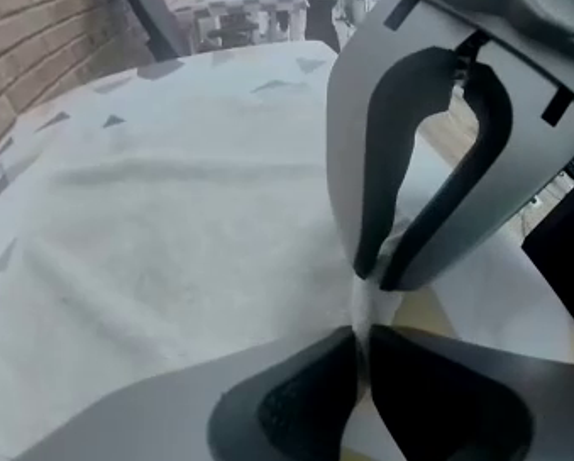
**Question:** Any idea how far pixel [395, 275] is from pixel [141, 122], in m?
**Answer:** 0.300 m.

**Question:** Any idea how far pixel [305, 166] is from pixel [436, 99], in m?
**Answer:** 0.106 m.

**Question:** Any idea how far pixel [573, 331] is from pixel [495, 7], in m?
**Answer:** 0.172 m.

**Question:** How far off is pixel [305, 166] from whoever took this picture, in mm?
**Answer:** 188 mm.

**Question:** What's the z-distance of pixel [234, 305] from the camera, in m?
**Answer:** 0.134 m.

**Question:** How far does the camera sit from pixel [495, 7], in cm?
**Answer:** 5.2 cm.

